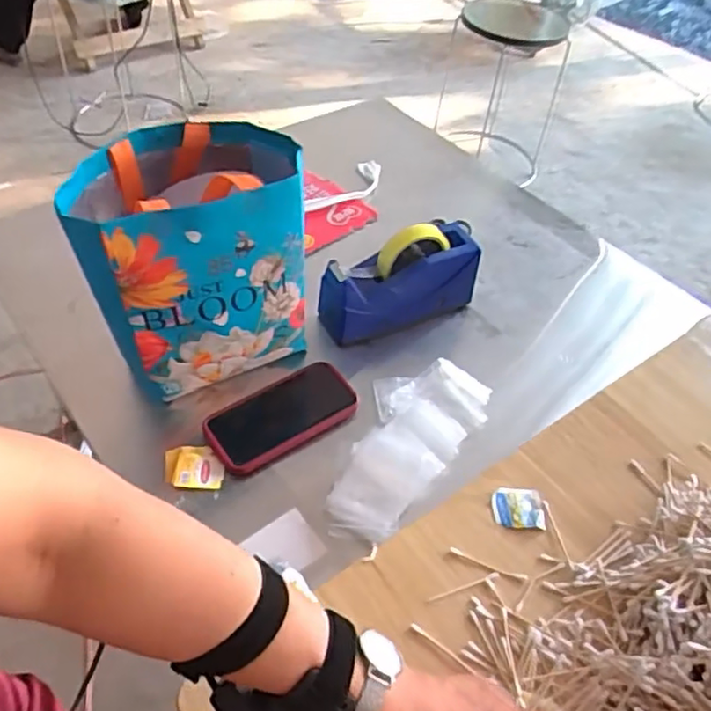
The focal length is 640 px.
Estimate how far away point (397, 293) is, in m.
0.78
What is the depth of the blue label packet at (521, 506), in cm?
61.3
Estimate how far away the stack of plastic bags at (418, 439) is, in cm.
71.4
